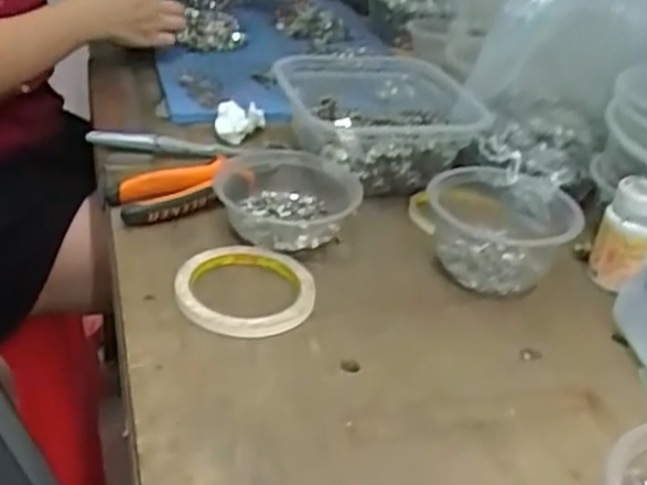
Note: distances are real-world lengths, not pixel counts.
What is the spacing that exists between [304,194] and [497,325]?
194 millimetres

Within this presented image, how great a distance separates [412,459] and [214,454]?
0.111 meters

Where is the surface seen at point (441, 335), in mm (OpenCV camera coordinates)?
(82, 65, 542)

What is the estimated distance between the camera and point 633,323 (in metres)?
0.567

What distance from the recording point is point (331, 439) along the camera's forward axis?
44.8cm

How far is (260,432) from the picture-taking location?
1.474 ft

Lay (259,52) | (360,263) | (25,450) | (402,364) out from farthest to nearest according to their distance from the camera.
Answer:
(259,52), (25,450), (360,263), (402,364)

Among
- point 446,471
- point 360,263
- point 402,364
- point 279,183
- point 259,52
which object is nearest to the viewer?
point 446,471

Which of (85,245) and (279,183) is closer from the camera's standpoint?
(279,183)

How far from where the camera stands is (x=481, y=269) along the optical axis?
591 mm

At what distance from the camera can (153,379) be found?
0.481m

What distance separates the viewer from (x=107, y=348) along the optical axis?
1484mm

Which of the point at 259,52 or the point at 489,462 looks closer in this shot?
the point at 489,462

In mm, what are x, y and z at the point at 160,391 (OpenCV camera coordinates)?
(-99, 90, 474)

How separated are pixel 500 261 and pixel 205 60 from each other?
0.501 metres

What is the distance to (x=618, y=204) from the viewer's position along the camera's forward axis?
0.587 metres

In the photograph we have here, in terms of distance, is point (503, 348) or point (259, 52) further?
point (259, 52)

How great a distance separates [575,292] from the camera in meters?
0.592

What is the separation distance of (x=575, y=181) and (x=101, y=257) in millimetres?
485

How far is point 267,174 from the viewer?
2.213ft

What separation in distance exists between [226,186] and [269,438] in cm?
24.6

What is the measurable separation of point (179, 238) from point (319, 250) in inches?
4.32

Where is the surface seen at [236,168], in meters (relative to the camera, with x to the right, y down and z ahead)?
(-0.074, -0.063, 0.666)
